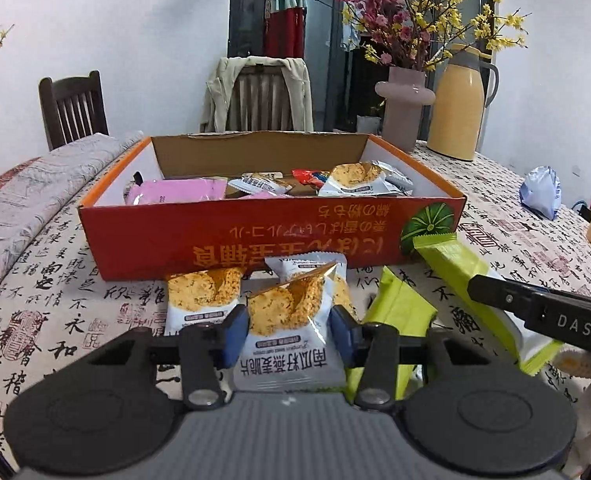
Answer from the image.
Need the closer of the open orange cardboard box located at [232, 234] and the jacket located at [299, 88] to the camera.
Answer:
open orange cardboard box
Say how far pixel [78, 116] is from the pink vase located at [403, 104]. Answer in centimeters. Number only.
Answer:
107.7
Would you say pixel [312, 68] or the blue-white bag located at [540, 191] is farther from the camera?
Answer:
pixel [312, 68]
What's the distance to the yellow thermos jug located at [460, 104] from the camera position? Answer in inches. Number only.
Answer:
23.4
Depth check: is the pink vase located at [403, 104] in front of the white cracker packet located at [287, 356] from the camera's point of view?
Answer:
No.
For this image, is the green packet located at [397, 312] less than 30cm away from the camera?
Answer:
Yes.
